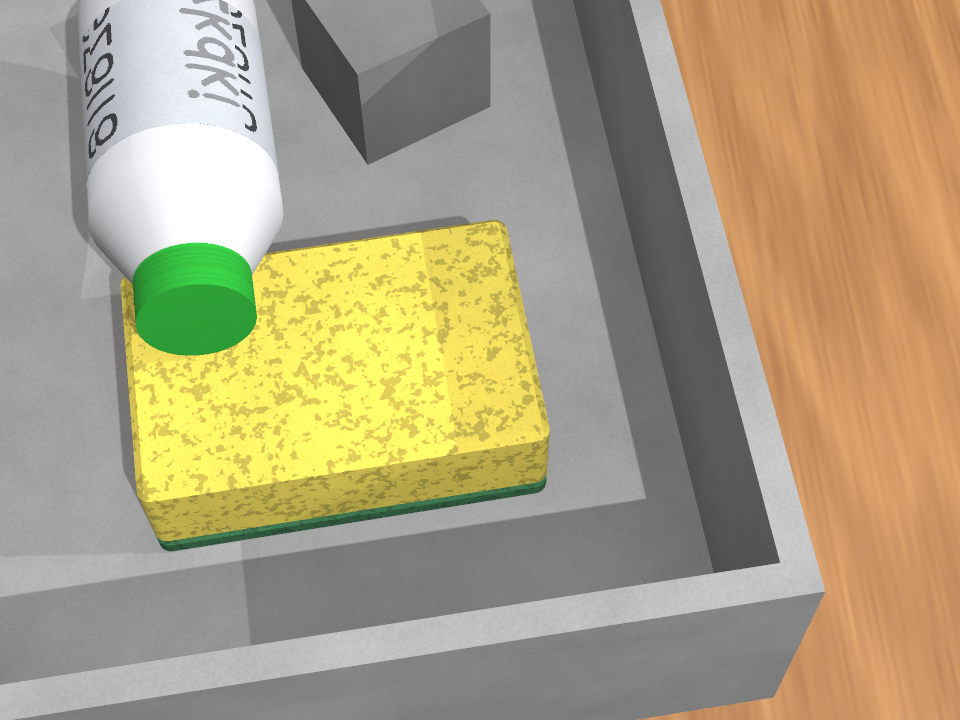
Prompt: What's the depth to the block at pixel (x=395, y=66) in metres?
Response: ~0.469 meters.

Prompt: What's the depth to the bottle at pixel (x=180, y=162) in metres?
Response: ~0.410 meters.

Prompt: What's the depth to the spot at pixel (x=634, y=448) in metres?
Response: ~0.454 meters.

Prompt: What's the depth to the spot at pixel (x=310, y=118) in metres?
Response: ~0.509 meters.

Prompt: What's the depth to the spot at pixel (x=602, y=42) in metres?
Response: ~0.488 meters.

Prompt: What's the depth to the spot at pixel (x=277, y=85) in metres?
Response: ~0.515 meters.

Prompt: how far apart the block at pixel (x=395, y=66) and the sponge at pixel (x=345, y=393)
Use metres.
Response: ~0.103 meters.

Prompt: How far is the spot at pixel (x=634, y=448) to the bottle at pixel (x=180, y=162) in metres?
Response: ~0.144 meters.

